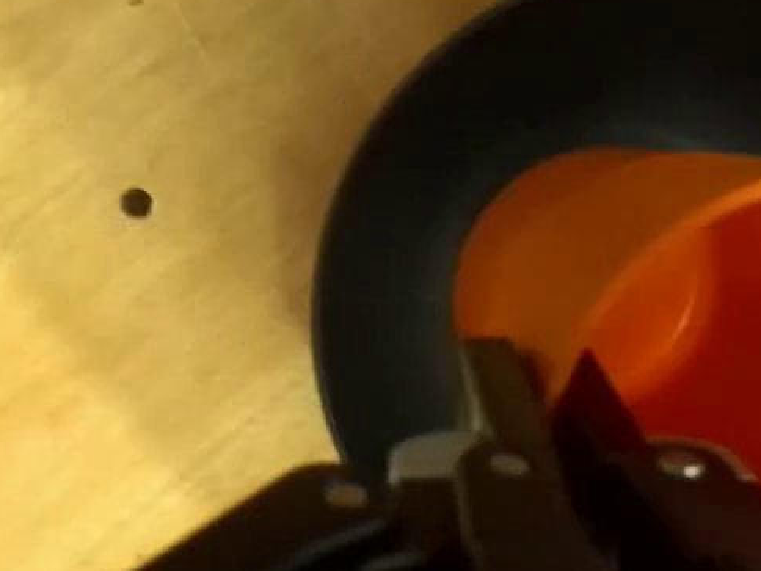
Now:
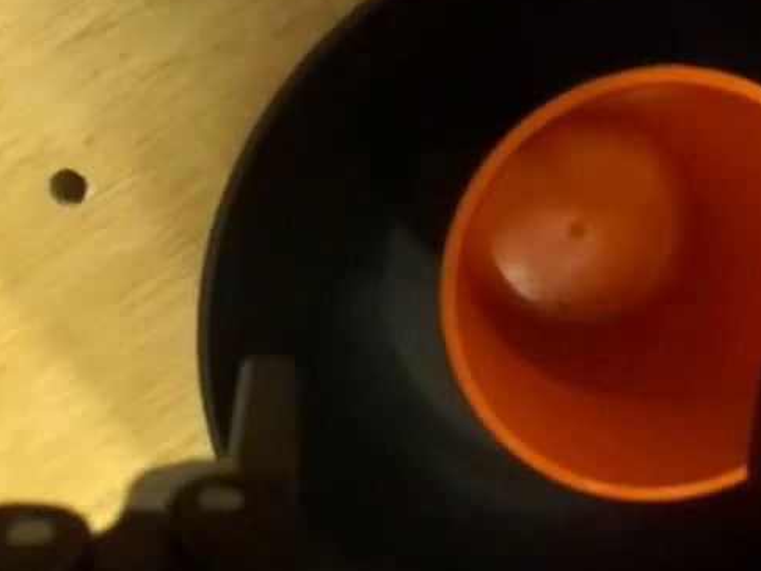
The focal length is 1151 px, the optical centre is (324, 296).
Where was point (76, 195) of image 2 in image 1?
[143, 210]
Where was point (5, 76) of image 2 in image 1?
[81, 110]
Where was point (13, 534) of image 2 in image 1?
on the gripper
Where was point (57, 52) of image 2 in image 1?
[125, 88]
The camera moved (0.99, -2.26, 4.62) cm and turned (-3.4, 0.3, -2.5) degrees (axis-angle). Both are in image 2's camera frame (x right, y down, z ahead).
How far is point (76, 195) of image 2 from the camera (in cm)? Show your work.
In image 1: (143, 210)
Lens distortion: small
Corrected for the turn = (143, 210) rotated by (3.4, -0.3, 2.5) degrees = (141, 133)
Shift in x = 141 − 76 = 65 px
Pixels from centre = 141 − 324 = -183 px
Depth = (focal length × move right − pixels from centre × move ahead) / shift = (1151 × 0.99 − (-183) × 4.62) / 65 = (1139.49 − (-845.46)) / 65 = 1984.95 / 65 = 30.5 cm
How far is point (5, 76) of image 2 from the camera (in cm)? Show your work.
In image 1: (81, 110)
Lens distortion: small
Corrected for the turn = (81, 110) rotated by (3.4, -0.3, 2.5) degrees = (82, 28)
Shift in x = 82 − 5 = 77 px
Pixels from centre = 82 − 324 = -242 px
Depth = (focal length × move right − pixels from centre × move ahead) / shift = (1151 × 0.99 − (-242) × 4.62) / 77 = (1139.49 − (-1118.04)) / 77 = 2257.53 / 77 = 29.3 cm
